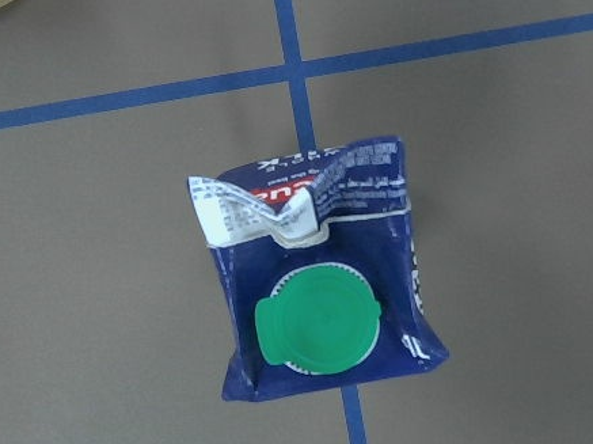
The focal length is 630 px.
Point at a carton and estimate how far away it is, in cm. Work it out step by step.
Pixel: (322, 287)
Edge pixels: (222, 286), (415, 252)
Apparent span = sqrt((415 - 222)^2 + (286 - 252)^2) = 196 px
Actual span: about 5.5 cm
Depth = focal length * actual span / apparent span = 630 * 5.5 / 196 = 17.7 cm
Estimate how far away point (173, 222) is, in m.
0.373
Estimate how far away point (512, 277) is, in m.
0.378
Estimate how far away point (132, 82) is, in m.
0.371
